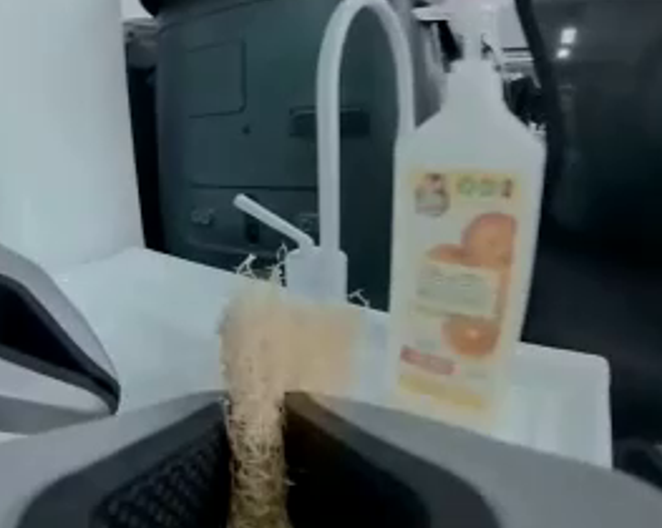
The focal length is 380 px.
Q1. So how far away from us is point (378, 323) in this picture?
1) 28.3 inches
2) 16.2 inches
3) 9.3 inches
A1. 2

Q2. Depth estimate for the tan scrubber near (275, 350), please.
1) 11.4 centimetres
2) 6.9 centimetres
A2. 1

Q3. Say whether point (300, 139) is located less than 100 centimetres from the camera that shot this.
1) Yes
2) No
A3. 1

